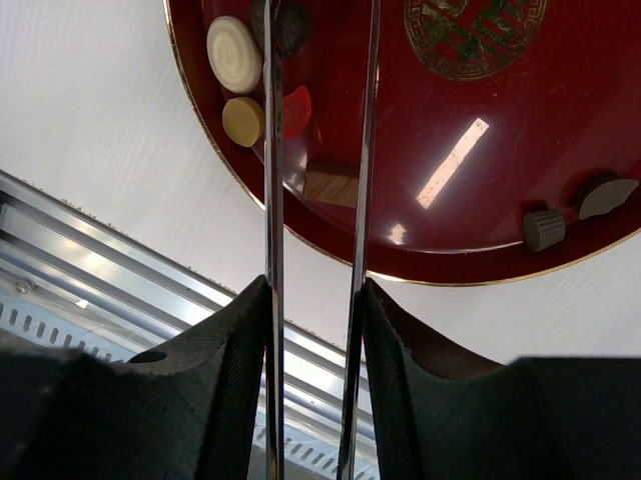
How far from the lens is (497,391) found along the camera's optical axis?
0.131ft

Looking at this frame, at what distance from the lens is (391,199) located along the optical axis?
242 millimetres

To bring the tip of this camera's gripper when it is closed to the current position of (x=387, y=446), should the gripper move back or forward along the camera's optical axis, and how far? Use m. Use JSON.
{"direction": "back", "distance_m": 0.062}

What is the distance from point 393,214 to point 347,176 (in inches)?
1.67

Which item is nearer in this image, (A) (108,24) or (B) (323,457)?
(A) (108,24)

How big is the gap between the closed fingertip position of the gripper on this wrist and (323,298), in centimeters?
13.2

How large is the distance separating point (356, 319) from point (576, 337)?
0.223 meters

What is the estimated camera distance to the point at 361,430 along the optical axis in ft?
1.089

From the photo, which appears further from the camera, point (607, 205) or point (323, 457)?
point (323, 457)

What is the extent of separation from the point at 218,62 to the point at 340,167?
0.087m

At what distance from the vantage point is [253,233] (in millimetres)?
262

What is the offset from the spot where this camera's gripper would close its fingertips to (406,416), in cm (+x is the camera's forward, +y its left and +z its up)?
(-8.1, -1.8, -1.3)

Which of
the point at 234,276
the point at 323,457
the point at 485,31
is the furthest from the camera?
the point at 323,457

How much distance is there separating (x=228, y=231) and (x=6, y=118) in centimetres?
15.1

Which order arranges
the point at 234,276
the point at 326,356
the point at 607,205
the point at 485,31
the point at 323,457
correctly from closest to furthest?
the point at 485,31 → the point at 607,205 → the point at 234,276 → the point at 326,356 → the point at 323,457

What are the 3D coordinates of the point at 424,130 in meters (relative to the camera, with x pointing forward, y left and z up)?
(0.224, -0.058, 0.062)

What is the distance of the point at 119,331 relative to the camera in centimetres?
30.3

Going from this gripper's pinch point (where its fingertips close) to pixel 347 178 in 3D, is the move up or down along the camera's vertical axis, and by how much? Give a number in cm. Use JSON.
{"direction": "up", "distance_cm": 5.3}

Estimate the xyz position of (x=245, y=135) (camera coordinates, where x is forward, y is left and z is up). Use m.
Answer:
(0.216, 0.042, 0.057)

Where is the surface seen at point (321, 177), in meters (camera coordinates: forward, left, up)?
(0.224, 0.001, 0.035)

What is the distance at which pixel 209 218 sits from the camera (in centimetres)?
25.9

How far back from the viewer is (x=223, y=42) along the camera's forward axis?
0.657 ft

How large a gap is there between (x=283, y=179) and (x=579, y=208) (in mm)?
174

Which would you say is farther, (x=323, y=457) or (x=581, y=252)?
(x=323, y=457)

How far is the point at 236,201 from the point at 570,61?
20.4 cm

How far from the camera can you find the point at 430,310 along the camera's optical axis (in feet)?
0.912

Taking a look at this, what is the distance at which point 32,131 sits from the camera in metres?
0.242
